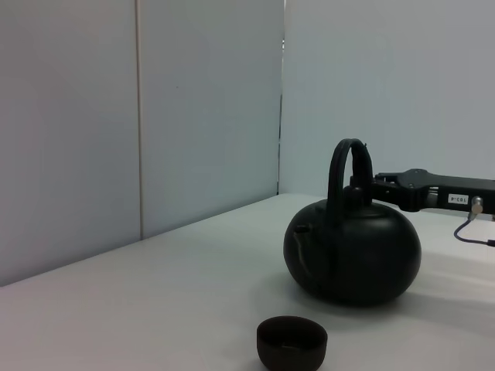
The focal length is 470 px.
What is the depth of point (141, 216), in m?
0.634
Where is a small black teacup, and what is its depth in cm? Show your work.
Location: (291, 342)
Edge pixels: (257, 343), (326, 343)
Span in pixels = 326 − 257 = 69 px
Real span ≈ 4.8 cm
Distance = focal length × real span / span in pixels = 470 × 4.8 / 69 = 32.7 cm
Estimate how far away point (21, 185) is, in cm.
48.6
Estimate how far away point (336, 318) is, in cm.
41.8
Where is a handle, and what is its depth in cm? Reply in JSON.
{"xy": [336, 178], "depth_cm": 41.4}
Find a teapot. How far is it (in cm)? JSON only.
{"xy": [352, 250], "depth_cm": 40.2}
